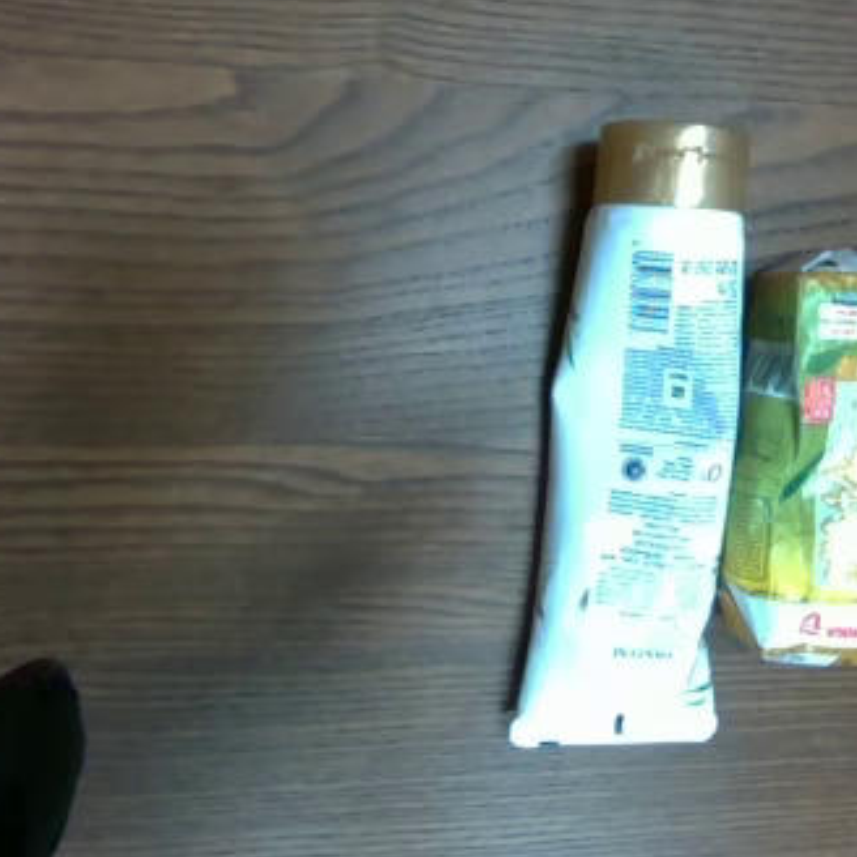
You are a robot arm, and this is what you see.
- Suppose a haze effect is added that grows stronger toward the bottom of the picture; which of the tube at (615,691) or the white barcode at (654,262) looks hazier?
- The tube.
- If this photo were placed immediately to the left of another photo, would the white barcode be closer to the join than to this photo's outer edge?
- Yes.
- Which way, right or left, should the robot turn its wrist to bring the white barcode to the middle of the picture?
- Right.
